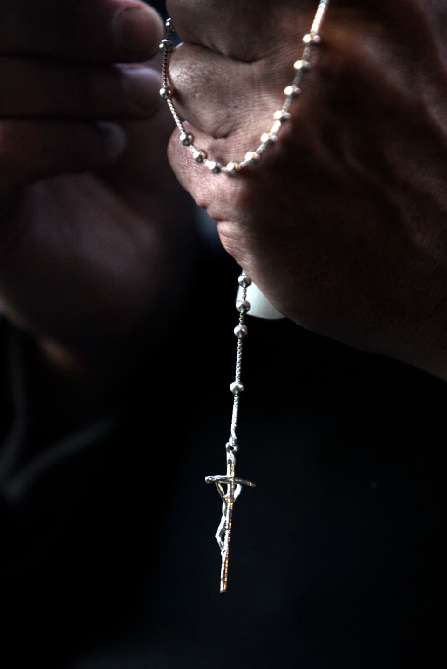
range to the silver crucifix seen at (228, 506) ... 27 cm.
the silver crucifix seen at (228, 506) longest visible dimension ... 4 cm.
